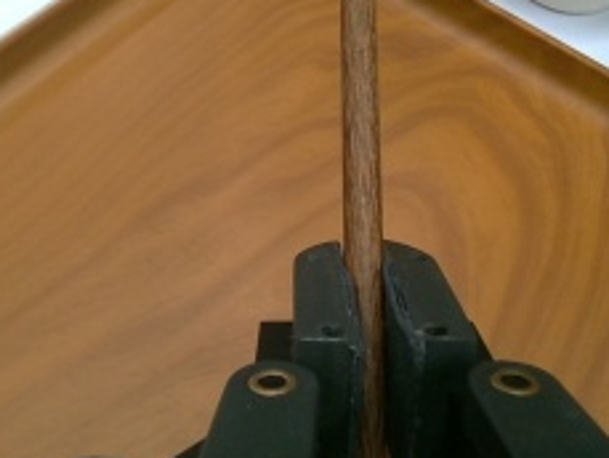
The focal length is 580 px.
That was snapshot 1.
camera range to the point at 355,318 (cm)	8.4
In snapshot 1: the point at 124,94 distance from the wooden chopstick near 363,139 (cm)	11.4
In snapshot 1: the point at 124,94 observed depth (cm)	18.6
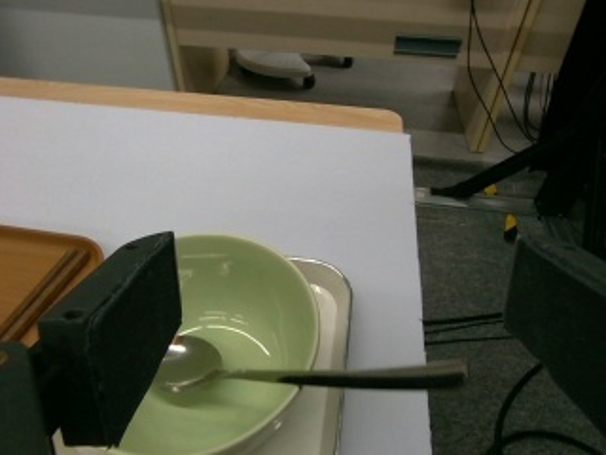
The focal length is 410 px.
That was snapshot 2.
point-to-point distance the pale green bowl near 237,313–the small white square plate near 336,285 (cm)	7.1
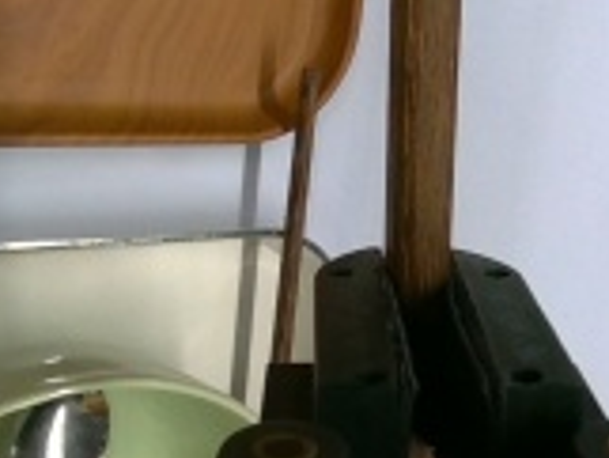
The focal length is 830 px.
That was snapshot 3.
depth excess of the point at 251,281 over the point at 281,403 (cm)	16.9
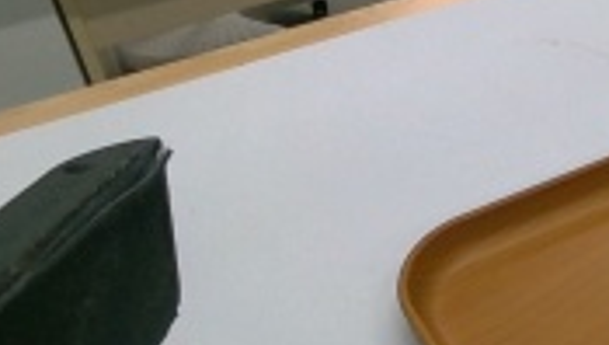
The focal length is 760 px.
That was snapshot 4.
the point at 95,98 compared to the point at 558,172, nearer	point at 558,172
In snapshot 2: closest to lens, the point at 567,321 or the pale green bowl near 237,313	point at 567,321
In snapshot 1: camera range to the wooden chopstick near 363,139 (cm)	9.9
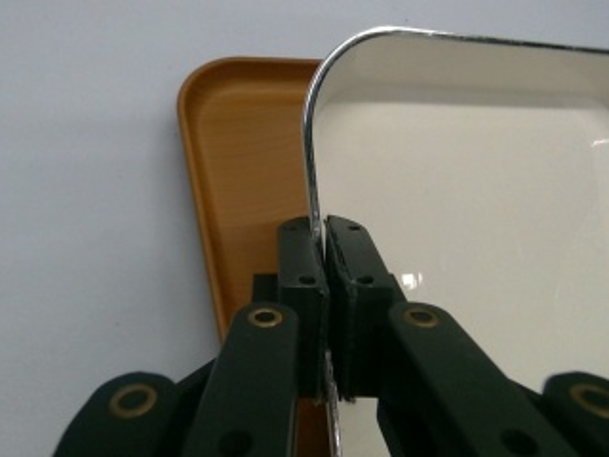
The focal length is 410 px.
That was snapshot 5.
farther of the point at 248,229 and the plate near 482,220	plate near 482,220
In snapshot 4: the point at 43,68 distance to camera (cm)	142.2
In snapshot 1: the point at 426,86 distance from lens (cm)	19.4
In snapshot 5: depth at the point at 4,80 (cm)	15.9
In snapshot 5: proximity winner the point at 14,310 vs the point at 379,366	point at 379,366
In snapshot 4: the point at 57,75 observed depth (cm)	143.5
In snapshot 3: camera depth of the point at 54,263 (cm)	22.2
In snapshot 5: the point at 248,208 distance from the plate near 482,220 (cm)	10.0
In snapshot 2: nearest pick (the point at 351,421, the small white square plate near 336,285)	point at 351,421
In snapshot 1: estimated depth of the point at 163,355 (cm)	14.8
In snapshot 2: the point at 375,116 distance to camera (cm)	52.2
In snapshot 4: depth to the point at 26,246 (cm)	7.5
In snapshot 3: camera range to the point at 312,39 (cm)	23.7
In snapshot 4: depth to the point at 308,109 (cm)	38.2
